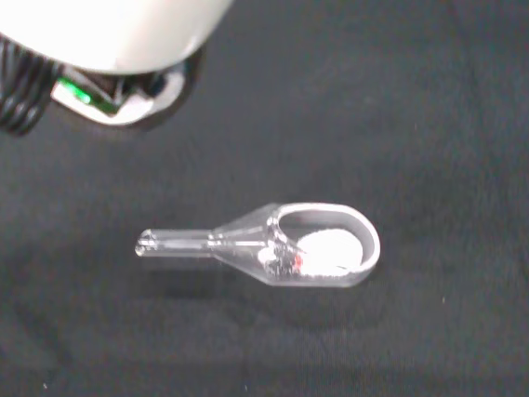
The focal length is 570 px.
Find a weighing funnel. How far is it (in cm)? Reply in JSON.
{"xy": [283, 244], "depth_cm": 24.7}
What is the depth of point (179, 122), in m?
0.32
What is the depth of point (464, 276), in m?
0.25
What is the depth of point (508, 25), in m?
0.35
